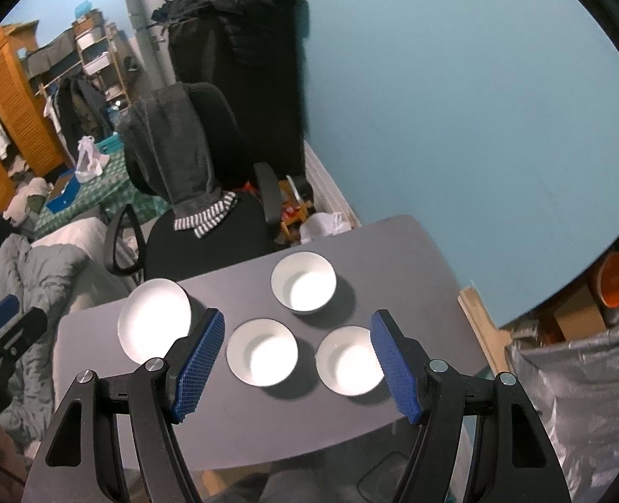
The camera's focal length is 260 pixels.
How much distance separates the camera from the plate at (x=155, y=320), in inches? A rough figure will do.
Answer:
About 17 inches.
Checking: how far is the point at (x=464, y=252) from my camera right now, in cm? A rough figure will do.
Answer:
Close to 43 centimeters.
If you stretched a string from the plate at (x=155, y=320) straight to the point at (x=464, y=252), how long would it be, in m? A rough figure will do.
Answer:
It comes to 0.61 meters.
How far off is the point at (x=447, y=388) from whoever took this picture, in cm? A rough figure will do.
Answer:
The depth is 6 centimeters.
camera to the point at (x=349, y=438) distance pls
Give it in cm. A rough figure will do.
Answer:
33 centimeters.
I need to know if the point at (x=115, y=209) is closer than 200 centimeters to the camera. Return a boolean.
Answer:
true
